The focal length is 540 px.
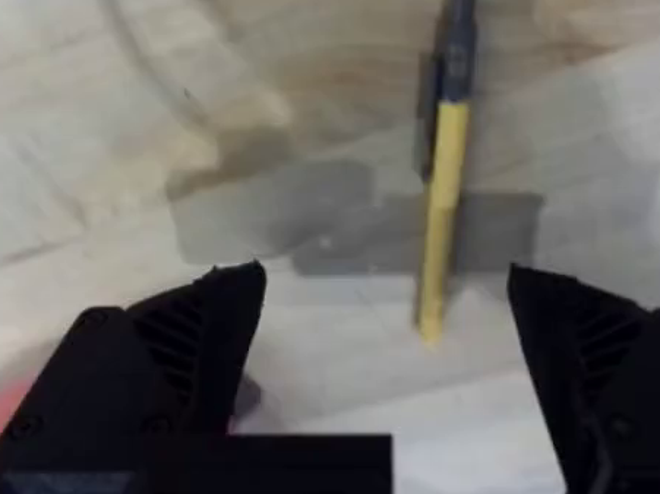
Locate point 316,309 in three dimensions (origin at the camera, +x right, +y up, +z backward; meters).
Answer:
(-0.005, -0.027, -0.238)

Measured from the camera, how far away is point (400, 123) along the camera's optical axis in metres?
0.185

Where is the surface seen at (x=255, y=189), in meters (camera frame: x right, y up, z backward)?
(-0.028, 0.022, -0.204)

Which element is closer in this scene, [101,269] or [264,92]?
[264,92]

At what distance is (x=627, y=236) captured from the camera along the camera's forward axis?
206 millimetres

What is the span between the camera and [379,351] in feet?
0.824

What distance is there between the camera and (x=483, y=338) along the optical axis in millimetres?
243

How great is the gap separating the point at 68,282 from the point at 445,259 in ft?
0.517

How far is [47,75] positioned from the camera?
184mm

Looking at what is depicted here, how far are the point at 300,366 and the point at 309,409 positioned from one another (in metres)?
0.033

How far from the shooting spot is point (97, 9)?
0.170 meters

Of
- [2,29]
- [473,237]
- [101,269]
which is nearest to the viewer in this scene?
[2,29]

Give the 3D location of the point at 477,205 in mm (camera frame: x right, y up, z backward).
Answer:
(57, 16, -202)

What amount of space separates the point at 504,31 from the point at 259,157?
0.094 meters

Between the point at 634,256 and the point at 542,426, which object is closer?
the point at 634,256

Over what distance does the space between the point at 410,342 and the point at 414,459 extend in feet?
0.303

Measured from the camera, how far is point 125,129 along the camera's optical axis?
193 mm

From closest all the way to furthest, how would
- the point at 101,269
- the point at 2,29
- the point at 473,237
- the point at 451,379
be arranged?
the point at 2,29
the point at 473,237
the point at 101,269
the point at 451,379

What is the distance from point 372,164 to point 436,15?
5.6 centimetres

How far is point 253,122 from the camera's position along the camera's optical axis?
7.42 inches

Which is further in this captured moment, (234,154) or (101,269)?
(101,269)

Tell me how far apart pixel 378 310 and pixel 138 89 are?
128 mm

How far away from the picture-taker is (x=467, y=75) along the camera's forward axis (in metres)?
0.166
